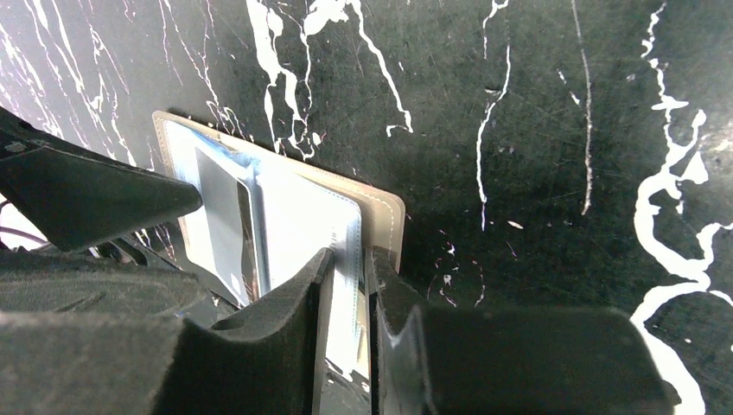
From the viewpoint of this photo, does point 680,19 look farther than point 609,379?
Yes

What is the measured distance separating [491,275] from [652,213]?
5.0cm

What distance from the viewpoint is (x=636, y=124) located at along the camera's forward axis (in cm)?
8.4

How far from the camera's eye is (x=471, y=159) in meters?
0.11

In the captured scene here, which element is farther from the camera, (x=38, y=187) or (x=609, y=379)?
(x=38, y=187)

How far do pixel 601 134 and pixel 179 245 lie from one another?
0.918 ft

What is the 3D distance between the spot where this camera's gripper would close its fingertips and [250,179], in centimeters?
6.2

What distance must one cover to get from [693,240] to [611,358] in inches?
3.16

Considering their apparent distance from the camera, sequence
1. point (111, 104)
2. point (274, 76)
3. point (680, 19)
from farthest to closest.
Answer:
point (111, 104) → point (274, 76) → point (680, 19)

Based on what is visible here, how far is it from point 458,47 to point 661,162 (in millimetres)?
56

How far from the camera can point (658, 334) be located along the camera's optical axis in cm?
10.1

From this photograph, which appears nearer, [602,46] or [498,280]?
[602,46]

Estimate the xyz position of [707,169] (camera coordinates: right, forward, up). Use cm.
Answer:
(7.4, 8.0, 0.9)

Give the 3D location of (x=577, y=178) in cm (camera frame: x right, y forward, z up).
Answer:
(5.5, 9.6, 0.9)

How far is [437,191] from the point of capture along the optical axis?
12.4 centimetres

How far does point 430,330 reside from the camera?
0.116 ft

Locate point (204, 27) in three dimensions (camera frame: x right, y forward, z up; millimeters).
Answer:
(-69, 157, 78)

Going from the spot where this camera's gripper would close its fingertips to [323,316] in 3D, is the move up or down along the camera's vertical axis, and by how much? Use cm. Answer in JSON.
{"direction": "down", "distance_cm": 2.1}

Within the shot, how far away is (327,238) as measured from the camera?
6.32 inches

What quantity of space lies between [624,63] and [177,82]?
188mm

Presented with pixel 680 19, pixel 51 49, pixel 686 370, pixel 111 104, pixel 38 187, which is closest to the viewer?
pixel 680 19

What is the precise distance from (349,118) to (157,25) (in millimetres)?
117

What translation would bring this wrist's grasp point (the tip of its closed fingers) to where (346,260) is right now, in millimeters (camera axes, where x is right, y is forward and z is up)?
(-1, 9, -3)

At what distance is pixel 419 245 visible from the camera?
139 mm

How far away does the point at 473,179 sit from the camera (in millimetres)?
114

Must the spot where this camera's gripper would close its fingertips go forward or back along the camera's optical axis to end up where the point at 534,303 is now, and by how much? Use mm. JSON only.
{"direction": "back", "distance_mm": 29}

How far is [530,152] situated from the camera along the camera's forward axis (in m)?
0.10
